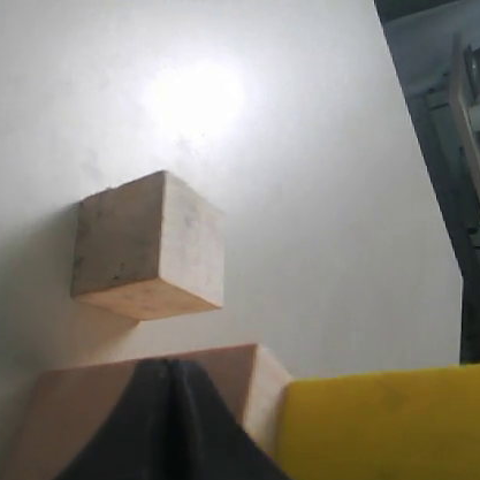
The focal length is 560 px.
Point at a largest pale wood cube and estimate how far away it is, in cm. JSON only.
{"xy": [150, 235], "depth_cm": 18.6}
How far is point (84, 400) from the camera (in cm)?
16.2
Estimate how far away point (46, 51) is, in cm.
21.2
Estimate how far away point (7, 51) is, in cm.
19.6
